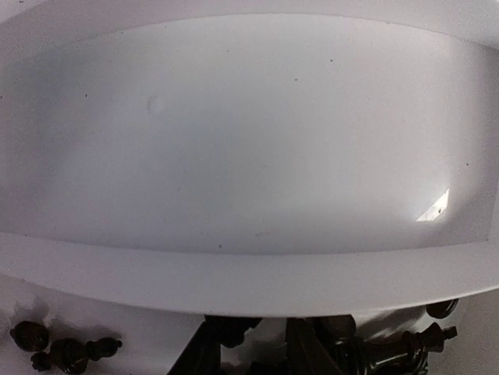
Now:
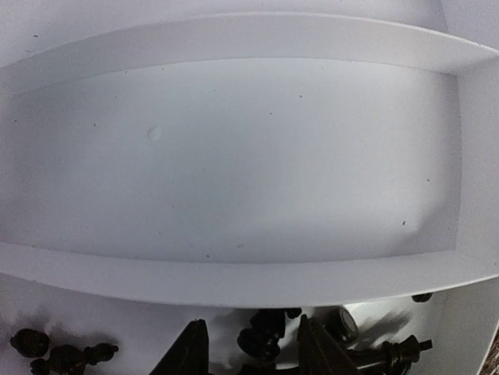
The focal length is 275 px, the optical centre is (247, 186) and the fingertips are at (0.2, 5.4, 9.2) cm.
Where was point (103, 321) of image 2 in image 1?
[104, 315]
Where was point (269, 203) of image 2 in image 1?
[291, 186]
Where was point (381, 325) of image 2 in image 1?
[402, 311]
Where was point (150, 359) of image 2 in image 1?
[157, 353]
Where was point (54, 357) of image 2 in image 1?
[55, 353]
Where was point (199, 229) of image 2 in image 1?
[210, 216]
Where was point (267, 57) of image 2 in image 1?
[291, 15]
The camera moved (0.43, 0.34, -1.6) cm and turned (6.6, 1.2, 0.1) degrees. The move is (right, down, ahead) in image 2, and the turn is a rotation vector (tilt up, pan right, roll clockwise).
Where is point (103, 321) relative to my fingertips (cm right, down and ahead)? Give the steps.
In image 1: (104, 315)
Lens distortion: too large to triangulate
Depth by eye ≈ 10.9 cm
Right of the camera ≈ -7.0 cm
Down from the camera ≈ 6.5 cm
From the fingertips = (right, down, depth) - fingertips = (-7.0, 6.5, 10.9) - (0.2, 5.4, 9.2) = (-7.2, 1.1, 1.7) cm
Between the fingers? no
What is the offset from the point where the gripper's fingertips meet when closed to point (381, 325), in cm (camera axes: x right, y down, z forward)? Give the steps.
In image 1: (402, 311)
Lens distortion: too large to triangulate
Depth by eye ≈ 10.2 cm
Right of the camera ≈ 6.0 cm
Down from the camera ≈ 6.2 cm
From the fingertips = (right, down, depth) - fingertips = (6.0, 6.2, 10.2) - (0.2, 5.4, 9.2) = (5.8, 0.8, 1.0) cm
Between the fingers? no
